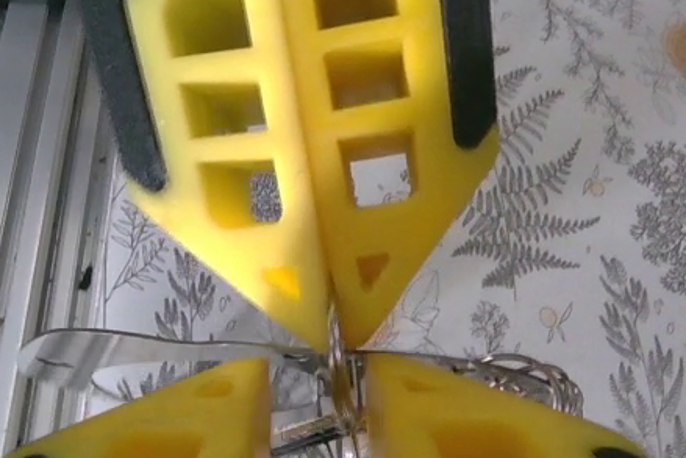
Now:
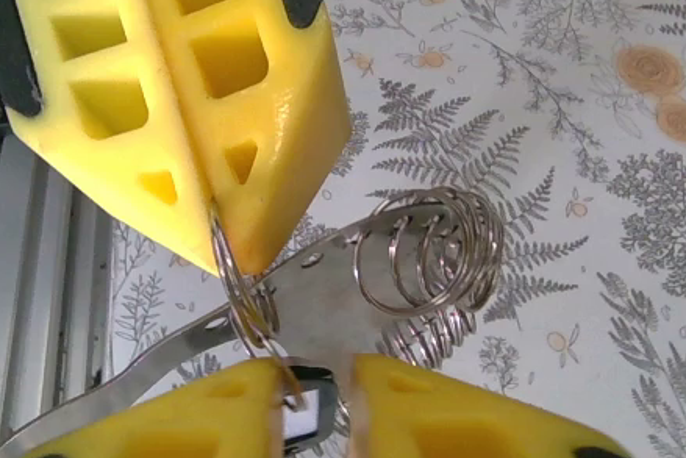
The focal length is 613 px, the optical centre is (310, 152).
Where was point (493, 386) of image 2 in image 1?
[481, 353]
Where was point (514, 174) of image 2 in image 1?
[540, 140]
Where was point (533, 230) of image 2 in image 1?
[547, 202]
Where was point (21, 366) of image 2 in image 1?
[11, 255]
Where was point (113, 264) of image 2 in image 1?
[115, 165]
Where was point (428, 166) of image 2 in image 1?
hidden
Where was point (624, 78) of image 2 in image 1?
[670, 57]
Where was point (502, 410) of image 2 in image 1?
on the gripper
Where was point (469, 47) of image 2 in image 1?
out of view
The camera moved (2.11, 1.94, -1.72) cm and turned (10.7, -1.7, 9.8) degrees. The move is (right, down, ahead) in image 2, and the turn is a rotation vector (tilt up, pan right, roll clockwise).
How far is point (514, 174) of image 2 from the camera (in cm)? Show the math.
In image 1: (540, 140)
Lens distortion: small
Without the rotation = (540, 140) rotated by (-10.7, 1.7, -9.8) degrees = (567, 214)
Shift in x = 567 - 514 = 53 px
Pixels from centre = 567 - 310 = 257 px
Depth = (focal length × move right - pixels from centre × move ahead) / shift = (613 × 2.11 - 257 × (-1.72)) / 53 = (1293.43 - (-442.04)) / 53 = 1735.47 / 53 = 32.7 cm
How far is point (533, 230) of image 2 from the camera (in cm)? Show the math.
In image 1: (547, 202)
Lens distortion: small
Without the rotation = (547, 202) rotated by (-10.7, 1.7, -9.8) degrees = (590, 276)
Shift in x = 590 - 533 = 57 px
Pixels from centre = 590 - 310 = 280 px
Depth = (focal length × move right - pixels from centre × move ahead) / shift = (613 × 2.11 - 280 × (-1.72)) / 57 = (1293.43 - (-481.6)) / 57 = 1775.03 / 57 = 31.1 cm
